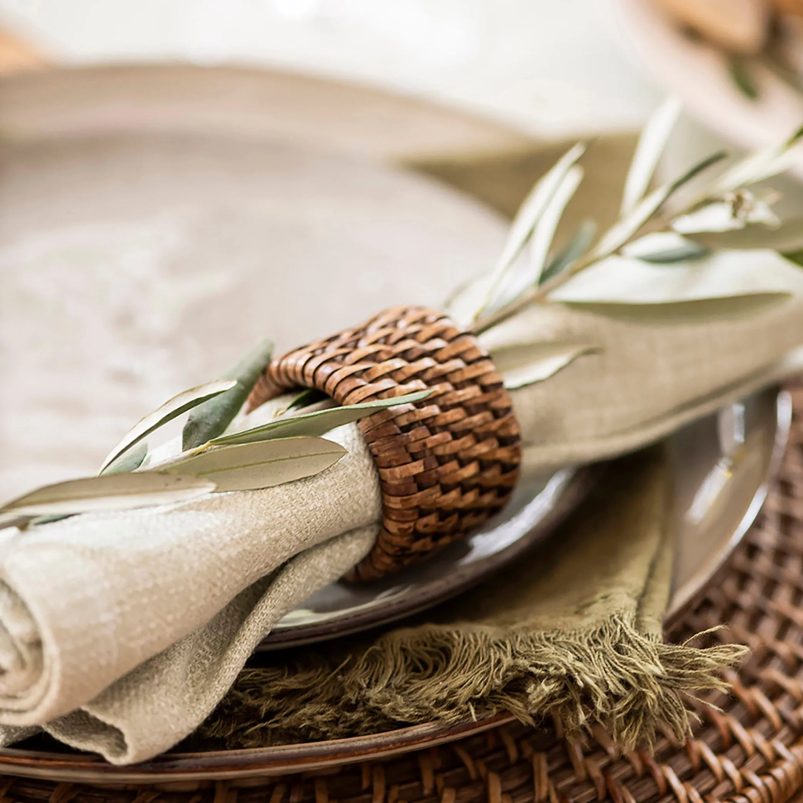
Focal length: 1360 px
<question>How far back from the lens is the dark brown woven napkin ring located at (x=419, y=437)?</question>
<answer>29.0 centimeters.</answer>
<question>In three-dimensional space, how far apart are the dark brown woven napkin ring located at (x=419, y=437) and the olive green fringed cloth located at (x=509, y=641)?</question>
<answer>4.7 centimeters.</answer>
